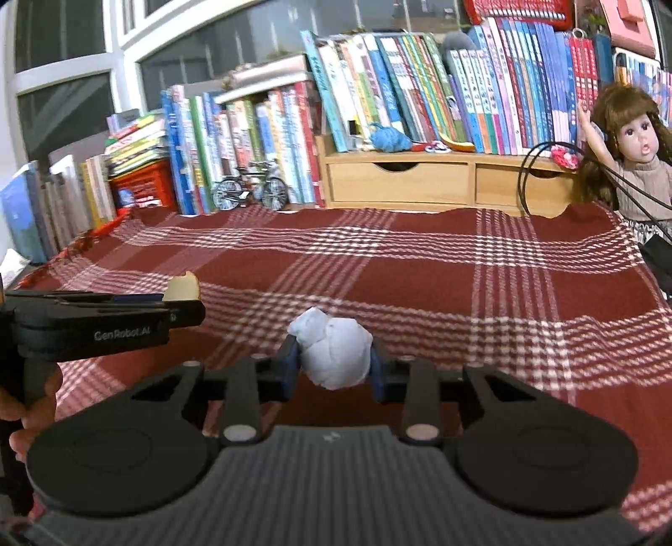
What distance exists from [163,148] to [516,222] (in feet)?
2.30

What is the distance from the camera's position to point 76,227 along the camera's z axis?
567 millimetres

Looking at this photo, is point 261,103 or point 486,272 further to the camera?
point 261,103

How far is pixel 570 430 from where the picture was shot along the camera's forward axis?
46 millimetres

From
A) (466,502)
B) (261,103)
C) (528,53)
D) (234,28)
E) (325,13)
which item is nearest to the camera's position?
(466,502)

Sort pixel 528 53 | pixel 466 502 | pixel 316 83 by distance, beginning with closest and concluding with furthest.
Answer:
1. pixel 466 502
2. pixel 528 53
3. pixel 316 83

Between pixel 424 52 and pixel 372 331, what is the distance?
470 millimetres

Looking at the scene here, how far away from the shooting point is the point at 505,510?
33 mm

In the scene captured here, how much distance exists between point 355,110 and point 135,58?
85.1 cm

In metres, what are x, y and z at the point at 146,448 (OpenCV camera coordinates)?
(-0.036, 0.035, 0.045)

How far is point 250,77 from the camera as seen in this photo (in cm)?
51.9

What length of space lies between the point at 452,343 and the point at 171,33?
3.431 ft

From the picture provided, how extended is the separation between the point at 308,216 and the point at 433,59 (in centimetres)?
35.1

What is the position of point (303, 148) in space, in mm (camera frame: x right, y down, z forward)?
(-55, -221, 544)

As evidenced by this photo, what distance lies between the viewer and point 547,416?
5.3 cm

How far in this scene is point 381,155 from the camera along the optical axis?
0.49 meters

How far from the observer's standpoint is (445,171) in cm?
45.7

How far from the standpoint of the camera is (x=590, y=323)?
0.20 meters

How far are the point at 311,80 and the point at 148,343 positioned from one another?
1.657ft

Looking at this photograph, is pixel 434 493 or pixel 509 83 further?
pixel 509 83

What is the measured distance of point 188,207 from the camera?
0.66 metres

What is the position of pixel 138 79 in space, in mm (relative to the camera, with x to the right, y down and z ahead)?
(-665, -648, 769)

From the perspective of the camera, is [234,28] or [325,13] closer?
[325,13]
